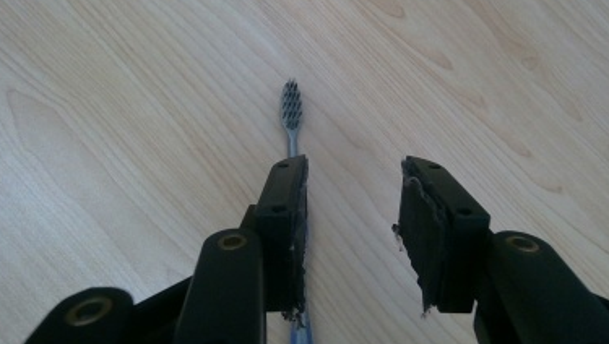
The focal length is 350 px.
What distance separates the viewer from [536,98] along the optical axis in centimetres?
25.4

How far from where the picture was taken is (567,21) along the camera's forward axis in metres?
0.274

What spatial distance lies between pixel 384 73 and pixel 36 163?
0.682 ft

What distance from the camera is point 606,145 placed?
257 millimetres

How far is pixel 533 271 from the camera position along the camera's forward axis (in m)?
0.061

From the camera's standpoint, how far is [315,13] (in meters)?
0.234

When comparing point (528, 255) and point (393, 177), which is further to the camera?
point (393, 177)

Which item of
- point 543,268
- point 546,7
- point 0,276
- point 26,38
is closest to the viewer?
point 543,268

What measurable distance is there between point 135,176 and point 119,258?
0.044 m

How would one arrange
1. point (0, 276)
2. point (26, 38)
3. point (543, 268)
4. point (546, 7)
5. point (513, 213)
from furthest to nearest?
1. point (546, 7)
2. point (513, 213)
3. point (26, 38)
4. point (0, 276)
5. point (543, 268)

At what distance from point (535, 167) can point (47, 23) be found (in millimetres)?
321

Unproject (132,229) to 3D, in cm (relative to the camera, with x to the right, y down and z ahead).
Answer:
(-9.1, 3.1, 19.0)

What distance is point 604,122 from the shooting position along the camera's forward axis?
261 millimetres

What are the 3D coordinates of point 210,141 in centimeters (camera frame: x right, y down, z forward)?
(-5.4, -1.7, 20.6)

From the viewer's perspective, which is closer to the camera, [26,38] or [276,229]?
[276,229]

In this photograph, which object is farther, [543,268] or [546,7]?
[546,7]

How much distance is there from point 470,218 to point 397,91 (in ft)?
0.579

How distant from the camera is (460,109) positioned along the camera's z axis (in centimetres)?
24.0

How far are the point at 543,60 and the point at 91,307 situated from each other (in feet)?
1.040

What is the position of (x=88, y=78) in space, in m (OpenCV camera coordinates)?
(-0.121, -0.052, 0.201)

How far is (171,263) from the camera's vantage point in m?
0.190

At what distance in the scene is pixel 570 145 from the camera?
25.1 centimetres

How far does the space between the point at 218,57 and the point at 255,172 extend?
0.075 metres
